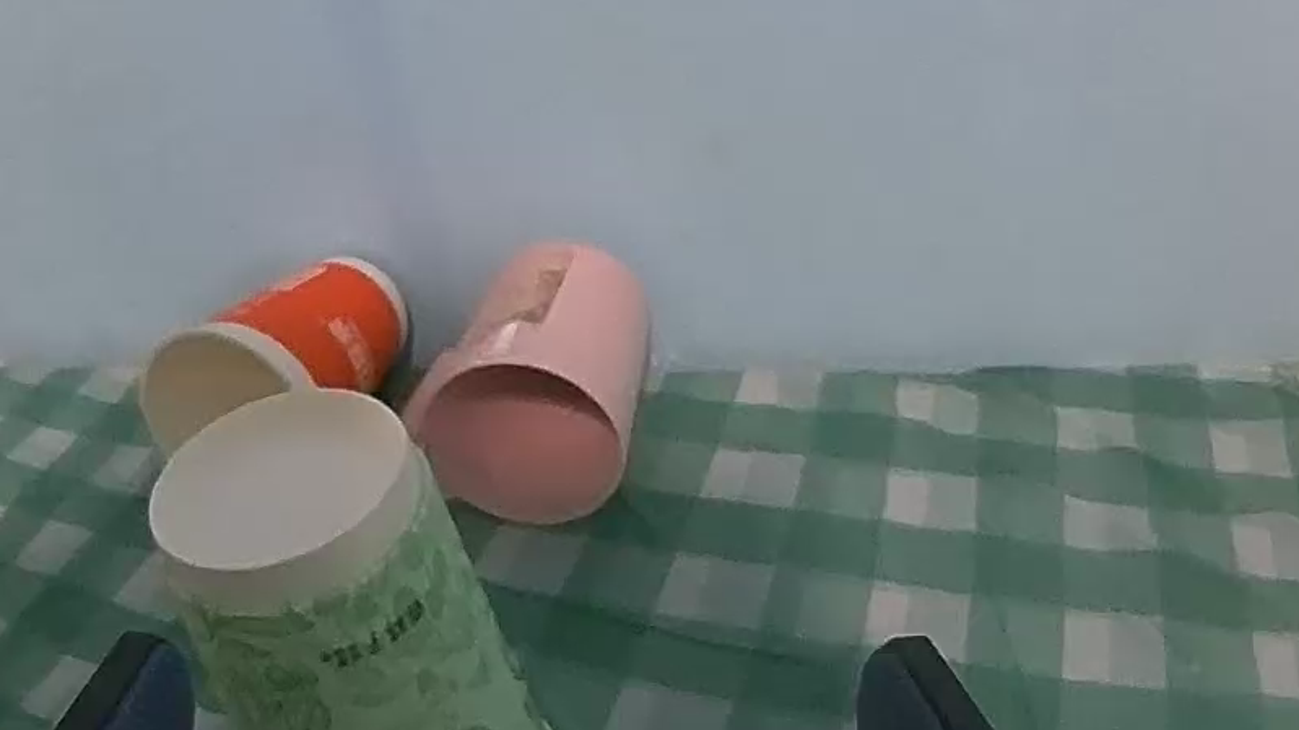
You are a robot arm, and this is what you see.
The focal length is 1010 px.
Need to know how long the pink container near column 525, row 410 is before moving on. My estimate is 11.5 cm.
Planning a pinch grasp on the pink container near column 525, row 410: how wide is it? Around 7.2 cm across.
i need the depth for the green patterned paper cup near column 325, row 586 Approximately 19.3 cm.
